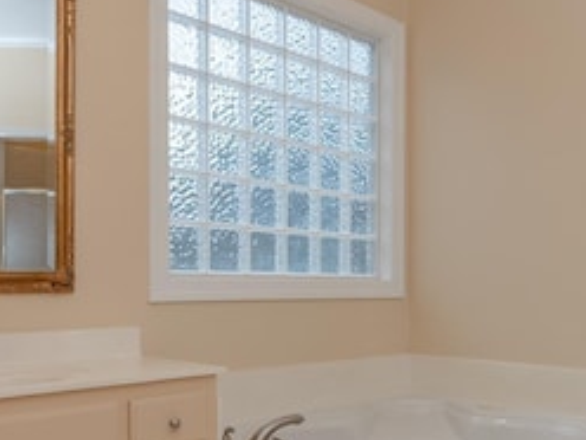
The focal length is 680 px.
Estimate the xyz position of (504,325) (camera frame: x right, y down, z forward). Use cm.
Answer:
(103, 51, 313)

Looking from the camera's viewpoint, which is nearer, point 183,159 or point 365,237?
point 183,159

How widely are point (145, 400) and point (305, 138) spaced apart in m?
1.68

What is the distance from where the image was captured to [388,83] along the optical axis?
362 cm

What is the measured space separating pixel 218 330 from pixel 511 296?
1.38 metres

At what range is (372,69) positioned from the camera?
3.67 meters

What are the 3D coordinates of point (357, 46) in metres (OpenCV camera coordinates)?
(0.36, -0.90, 3.62)

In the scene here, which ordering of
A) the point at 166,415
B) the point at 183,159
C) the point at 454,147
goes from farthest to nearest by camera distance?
the point at 454,147 > the point at 183,159 > the point at 166,415

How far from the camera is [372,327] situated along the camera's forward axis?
3.40m

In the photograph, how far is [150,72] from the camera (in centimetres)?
268

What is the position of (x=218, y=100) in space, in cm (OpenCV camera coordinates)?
(-30, -50, 302)

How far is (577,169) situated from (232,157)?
153cm

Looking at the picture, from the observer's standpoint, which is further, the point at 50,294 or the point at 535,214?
the point at 535,214

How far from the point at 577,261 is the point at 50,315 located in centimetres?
214

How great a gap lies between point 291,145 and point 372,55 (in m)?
0.80

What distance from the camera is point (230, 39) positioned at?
3.08m

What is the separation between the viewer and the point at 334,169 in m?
3.46

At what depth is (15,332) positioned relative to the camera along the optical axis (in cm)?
227

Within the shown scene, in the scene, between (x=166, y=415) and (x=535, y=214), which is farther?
(x=535, y=214)

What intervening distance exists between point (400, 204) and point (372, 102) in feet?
1.85

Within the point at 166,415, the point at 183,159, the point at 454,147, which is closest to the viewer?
the point at 166,415

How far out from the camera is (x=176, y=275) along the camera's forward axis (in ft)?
8.98

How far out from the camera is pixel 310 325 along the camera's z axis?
315 cm
